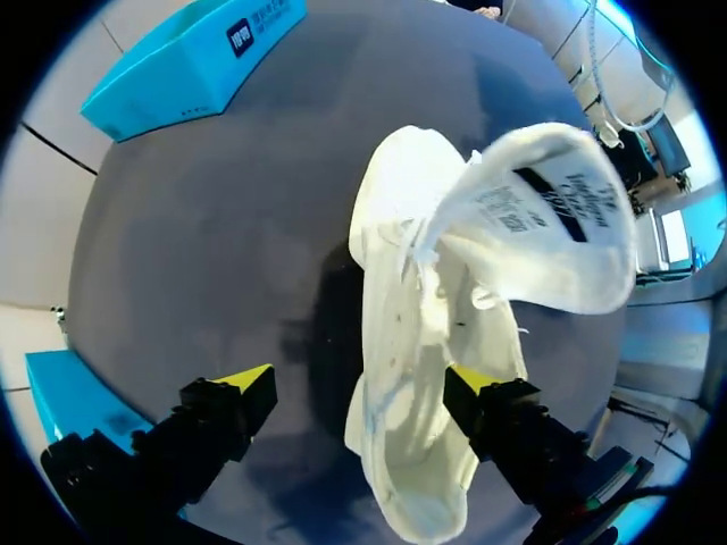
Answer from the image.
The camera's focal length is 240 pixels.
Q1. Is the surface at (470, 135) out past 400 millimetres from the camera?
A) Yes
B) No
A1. B

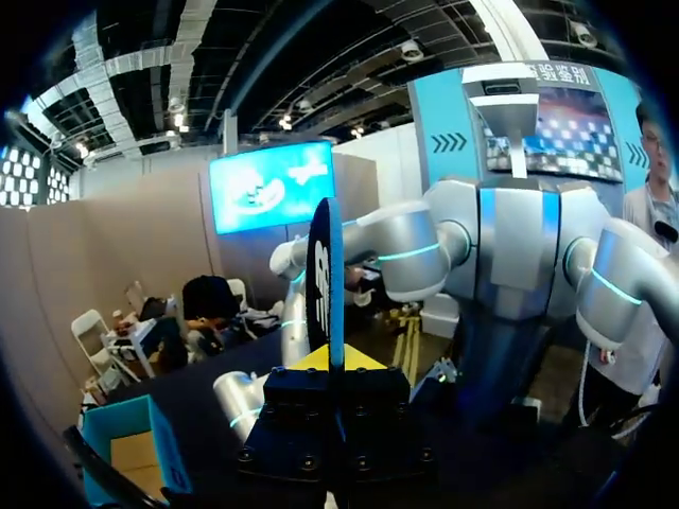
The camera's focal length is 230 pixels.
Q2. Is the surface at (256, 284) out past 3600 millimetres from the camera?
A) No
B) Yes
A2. A

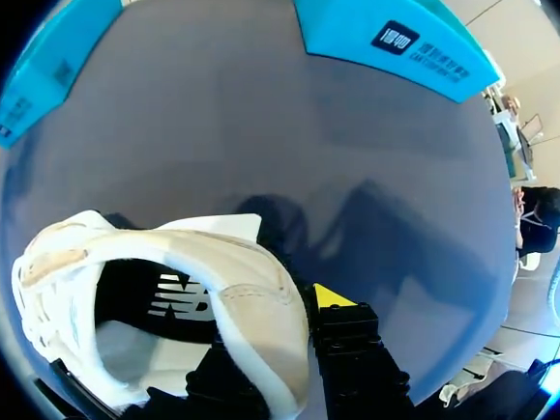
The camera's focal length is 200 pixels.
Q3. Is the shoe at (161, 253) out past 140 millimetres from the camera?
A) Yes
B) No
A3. B

